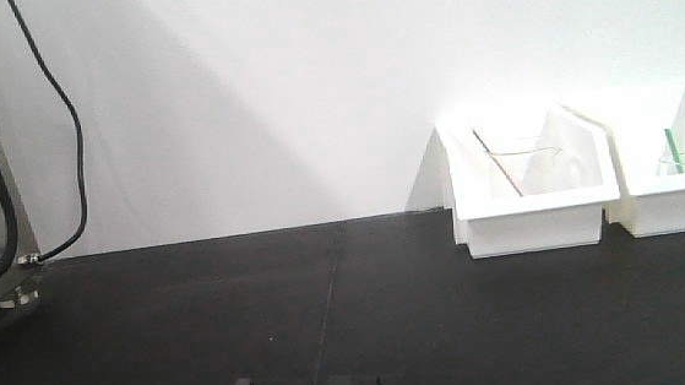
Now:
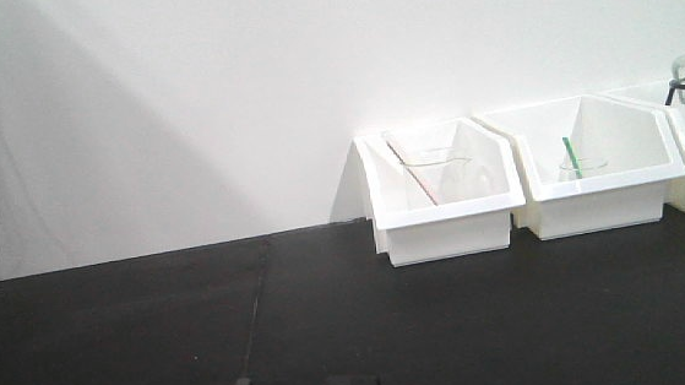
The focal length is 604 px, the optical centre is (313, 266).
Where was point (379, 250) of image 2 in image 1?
[458, 241]
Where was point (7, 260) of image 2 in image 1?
[95, 236]
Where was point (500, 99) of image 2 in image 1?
[595, 87]
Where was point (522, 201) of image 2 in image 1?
[616, 195]
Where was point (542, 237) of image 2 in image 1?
[636, 234]
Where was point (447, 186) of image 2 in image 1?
[535, 177]
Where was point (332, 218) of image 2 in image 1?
[409, 207]
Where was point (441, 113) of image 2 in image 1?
[530, 101]
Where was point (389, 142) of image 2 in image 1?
[474, 130]
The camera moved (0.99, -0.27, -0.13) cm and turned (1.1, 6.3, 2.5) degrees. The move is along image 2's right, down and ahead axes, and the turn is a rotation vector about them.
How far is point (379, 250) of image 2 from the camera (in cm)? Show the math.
Match in image 1: (458, 241)
Lens distortion: small
Without the rotation = (458, 241) rotated by (-1.1, -6.3, -2.5) degrees = (388, 248)
Parallax in x = 388 - 379 = 9 px, too small to triangulate
Estimated depth: about 72.4 cm
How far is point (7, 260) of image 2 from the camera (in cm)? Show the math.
Match in image 1: (95, 236)
Lens distortion: small
Without the rotation = (95, 236) rotated by (-1.1, -6.3, -2.5) degrees = (16, 258)
Parallax in x = 16 - 7 = 9 px, too small to triangulate
Estimated depth: about 87.9 cm
